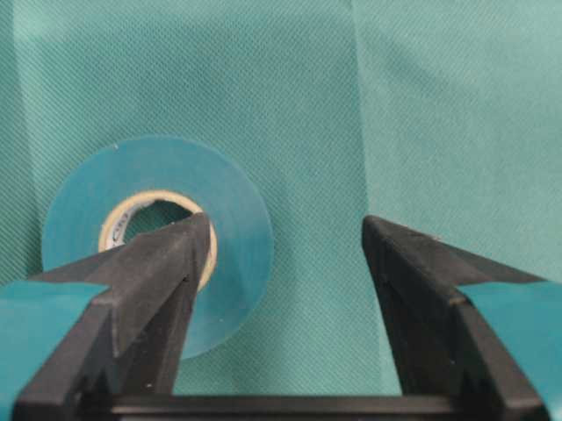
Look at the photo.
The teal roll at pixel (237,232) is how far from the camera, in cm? 16.9
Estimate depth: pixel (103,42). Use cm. 18.6
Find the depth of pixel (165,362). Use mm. 132
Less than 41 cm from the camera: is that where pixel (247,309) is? Yes.
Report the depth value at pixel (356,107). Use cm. 18.8
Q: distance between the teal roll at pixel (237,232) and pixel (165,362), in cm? 4.9
